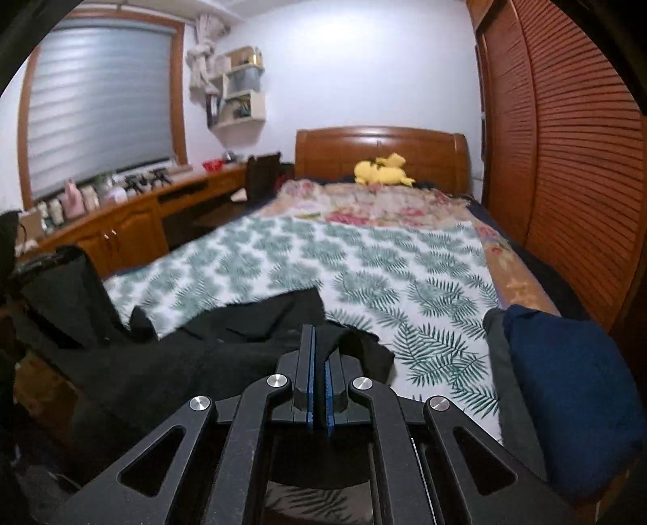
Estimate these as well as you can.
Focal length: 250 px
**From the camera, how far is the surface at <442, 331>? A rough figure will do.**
It's about 0.5 meters away.

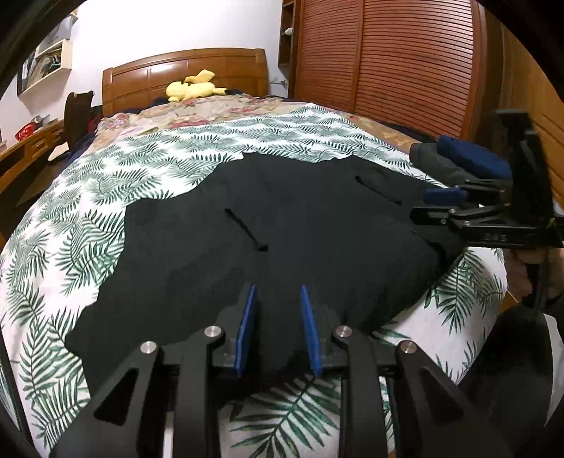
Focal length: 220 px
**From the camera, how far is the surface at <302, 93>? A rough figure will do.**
It's about 1.4 meters away.

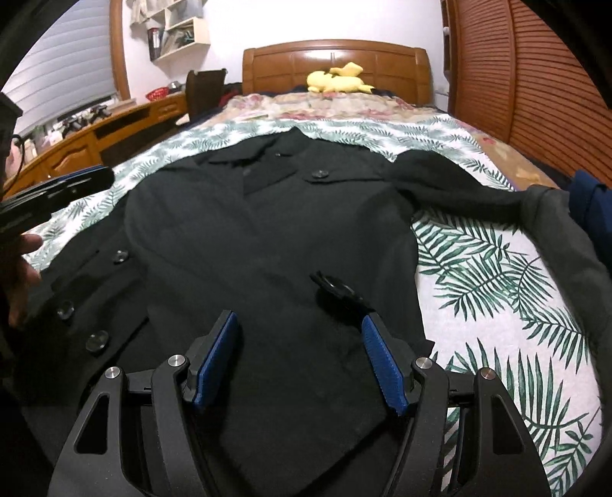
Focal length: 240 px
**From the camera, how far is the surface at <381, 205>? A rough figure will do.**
It's about 0.2 meters away.

